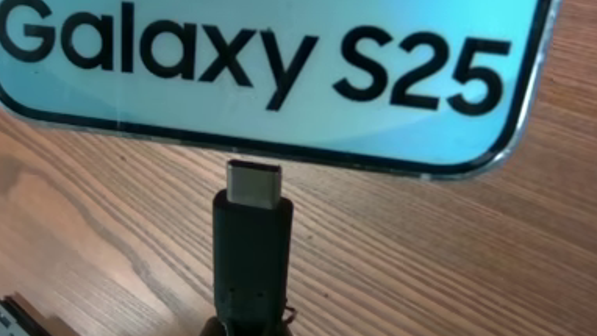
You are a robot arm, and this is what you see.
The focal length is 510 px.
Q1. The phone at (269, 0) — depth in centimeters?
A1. 5.8

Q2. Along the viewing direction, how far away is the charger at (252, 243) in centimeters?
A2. 8.5

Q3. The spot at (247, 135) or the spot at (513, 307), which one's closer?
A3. spot at (247, 135)

